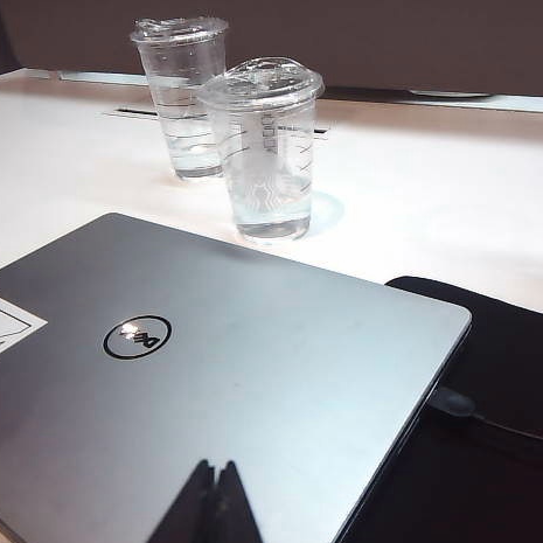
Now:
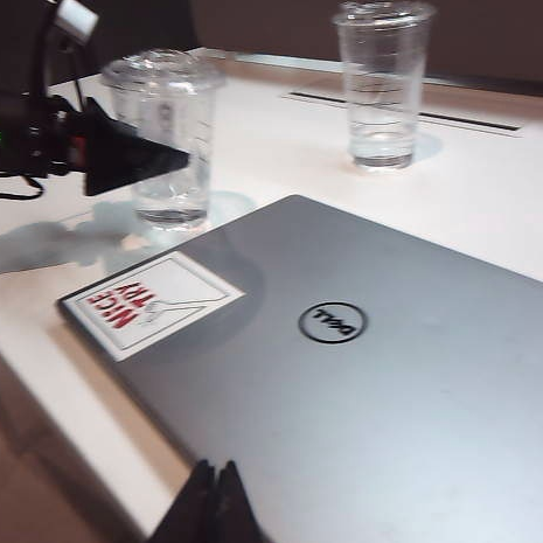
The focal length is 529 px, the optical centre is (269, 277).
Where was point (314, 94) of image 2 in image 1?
[142, 109]
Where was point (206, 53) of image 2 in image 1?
[28, 73]
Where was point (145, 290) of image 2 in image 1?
out of view
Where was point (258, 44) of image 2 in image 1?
[81, 62]
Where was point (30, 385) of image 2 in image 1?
out of view
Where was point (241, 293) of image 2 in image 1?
[43, 322]
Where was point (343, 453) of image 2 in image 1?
[137, 466]
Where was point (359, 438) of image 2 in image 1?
[153, 448]
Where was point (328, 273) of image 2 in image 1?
[137, 289]
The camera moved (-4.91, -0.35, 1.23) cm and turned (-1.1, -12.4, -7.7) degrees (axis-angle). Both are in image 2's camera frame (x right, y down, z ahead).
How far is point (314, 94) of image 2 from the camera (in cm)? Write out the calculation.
Same point in image 1: (142, 109)
Lens distortion: small
With the camera's turn undone = (142, 109) rotated by (1.1, 12.4, 7.7) degrees = (282, 94)
Parallax in x = 282 − 314 = -32 px
Pixels from centre = 282 − 269 = 13 px
Depth = (focal length × move right − pixels from centre × move ahead) / parallax = (529 × (-4.91) − 13 × 1.23) / (-32) = (-2597.39 − 15.99) / (-32) = -2613.38 / (-32) = 81.7 cm
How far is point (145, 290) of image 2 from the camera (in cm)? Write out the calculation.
Same point in image 1: out of view, so can't triangulate
Depth by eye ≈ 36.1 cm
